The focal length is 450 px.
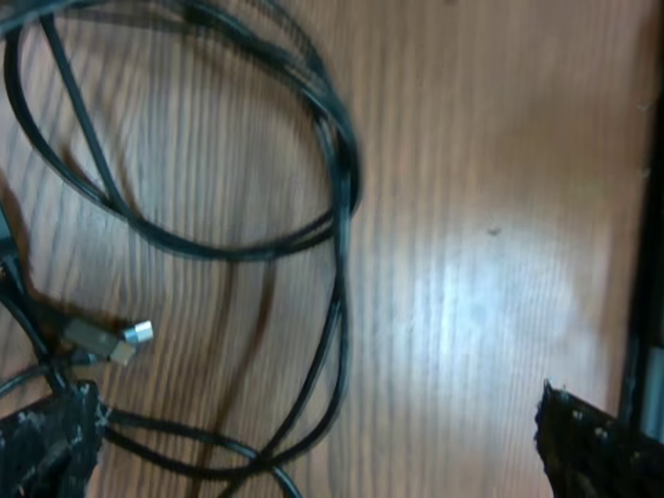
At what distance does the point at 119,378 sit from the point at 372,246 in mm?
135

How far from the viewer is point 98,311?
19.7 cm

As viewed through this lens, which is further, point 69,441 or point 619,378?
point 619,378

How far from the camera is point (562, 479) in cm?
8.8

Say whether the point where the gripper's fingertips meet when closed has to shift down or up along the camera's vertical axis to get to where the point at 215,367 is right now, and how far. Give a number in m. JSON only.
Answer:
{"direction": "down", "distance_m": 0.022}

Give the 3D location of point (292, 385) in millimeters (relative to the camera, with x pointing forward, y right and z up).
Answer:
(224, -20, -68)

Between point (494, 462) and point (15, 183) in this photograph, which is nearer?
point (15, 183)

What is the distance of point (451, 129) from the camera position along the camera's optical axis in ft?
0.796

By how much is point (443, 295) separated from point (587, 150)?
0.128m

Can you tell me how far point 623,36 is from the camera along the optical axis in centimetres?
27.4

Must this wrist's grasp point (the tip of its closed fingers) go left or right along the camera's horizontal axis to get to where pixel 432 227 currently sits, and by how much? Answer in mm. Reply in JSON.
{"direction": "right", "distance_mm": 56}

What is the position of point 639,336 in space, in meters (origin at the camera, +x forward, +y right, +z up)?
(0.282, 0.193, -0.055)

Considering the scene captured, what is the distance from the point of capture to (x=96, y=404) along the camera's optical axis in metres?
0.092

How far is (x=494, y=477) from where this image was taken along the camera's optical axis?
0.262m

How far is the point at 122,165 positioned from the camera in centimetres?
19.7

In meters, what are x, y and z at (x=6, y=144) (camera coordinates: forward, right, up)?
(0.183, -0.135, 0.043)

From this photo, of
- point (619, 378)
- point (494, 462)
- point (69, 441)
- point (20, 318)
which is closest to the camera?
point (69, 441)

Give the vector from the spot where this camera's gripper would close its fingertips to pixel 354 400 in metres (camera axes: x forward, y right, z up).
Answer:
(0.139, 0.014, -0.045)

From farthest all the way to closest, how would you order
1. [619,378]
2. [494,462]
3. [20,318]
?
[619,378] > [494,462] > [20,318]

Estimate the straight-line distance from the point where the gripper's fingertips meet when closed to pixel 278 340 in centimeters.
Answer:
12.9

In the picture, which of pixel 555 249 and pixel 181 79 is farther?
pixel 555 249

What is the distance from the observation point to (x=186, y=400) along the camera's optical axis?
0.687ft

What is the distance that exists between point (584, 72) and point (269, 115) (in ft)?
0.631

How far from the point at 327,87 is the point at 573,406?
7.14 inches

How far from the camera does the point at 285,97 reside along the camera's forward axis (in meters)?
0.216

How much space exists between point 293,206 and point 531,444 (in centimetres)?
20.2

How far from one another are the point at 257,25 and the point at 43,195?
12.2 centimetres
